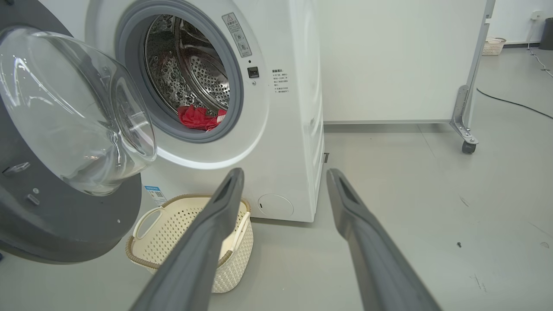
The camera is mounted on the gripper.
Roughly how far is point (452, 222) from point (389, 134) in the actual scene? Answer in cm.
57.2

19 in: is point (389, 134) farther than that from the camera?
Yes

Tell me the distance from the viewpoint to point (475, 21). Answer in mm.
669

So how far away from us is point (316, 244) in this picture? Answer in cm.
59.8

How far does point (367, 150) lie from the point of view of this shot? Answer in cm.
96.0

